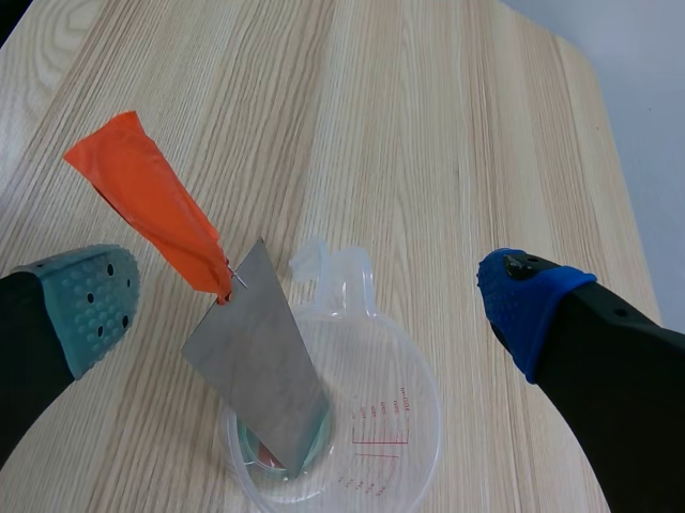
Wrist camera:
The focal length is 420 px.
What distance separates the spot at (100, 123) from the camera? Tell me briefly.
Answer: Roughly 26 cm from the viewpoint.
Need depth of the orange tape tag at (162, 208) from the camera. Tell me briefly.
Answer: I'd estimate 10 cm.
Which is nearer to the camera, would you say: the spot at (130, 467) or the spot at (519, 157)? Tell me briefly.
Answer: The spot at (130, 467), I think.
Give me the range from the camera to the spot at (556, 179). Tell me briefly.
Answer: Roughly 45 cm.
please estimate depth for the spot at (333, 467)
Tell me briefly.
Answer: The spot at (333, 467) sits about 24 cm away.
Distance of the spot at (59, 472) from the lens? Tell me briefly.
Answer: It's about 19 cm away.
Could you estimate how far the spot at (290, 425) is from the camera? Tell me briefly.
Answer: It's 20 cm away.
